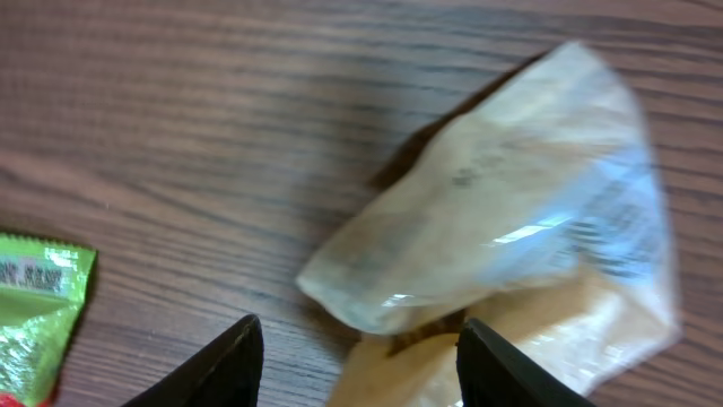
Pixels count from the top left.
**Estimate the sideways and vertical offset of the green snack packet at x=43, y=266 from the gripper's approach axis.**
You'd move 141 millimetres left and 22 millimetres down.

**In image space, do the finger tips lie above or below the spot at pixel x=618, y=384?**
The finger tips appear above the spot at pixel x=618, y=384 in the image.

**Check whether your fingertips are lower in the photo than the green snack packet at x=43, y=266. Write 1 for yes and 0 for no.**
1.

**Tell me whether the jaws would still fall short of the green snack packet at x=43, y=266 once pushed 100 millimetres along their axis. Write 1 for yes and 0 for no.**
0

